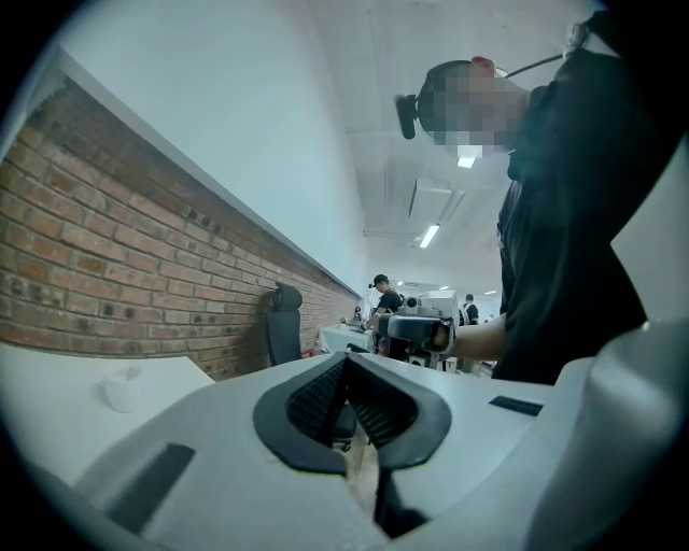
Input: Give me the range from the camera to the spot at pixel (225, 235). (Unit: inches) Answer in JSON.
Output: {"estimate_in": 26.5}
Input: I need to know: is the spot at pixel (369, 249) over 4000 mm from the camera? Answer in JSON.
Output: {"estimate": true}
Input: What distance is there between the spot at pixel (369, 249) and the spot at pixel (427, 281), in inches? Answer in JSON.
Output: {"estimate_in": 77.1}
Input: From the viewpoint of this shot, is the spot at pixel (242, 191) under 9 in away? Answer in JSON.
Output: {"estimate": false}
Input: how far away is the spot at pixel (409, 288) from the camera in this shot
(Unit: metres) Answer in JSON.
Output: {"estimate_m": 4.617}
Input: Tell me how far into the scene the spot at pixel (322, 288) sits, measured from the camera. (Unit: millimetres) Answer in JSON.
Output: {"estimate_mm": 2003}
